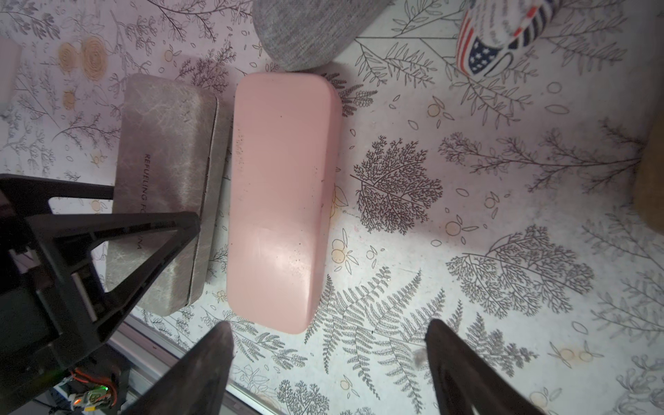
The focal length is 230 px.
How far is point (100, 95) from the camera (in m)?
0.227
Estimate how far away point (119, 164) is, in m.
0.178
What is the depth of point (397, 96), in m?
0.159
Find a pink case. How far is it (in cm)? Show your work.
Location: (287, 118)
Edges: (271, 327), (291, 73)
Apparent span = √((291 - 271)² + (327 - 73)²) = 255 px
Actual span ≈ 16.2 cm
Depth = focal length · actual span / apparent span = 230 · 16.2 / 255 = 14.6 cm
